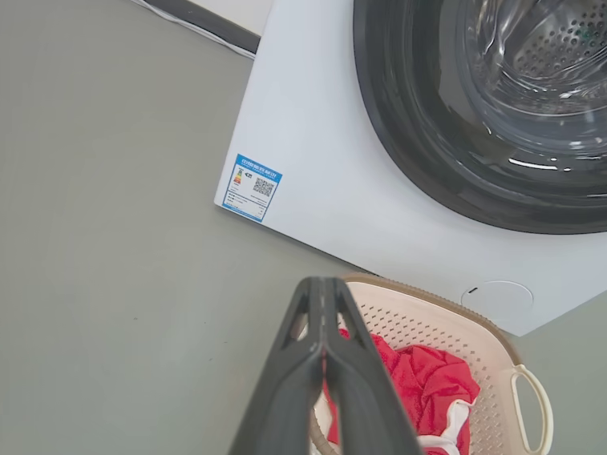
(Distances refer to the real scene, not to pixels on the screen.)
spatial distance pixel <405, 368> to pixel <446, 349>: 77 mm
spatial distance pixel <357, 16> to pixel <409, 249>: 351 mm
spatial distance pixel <94, 109> to pixel <177, 66>: 238 mm
pixel <209, 251> distance from viewpoint: 608 mm
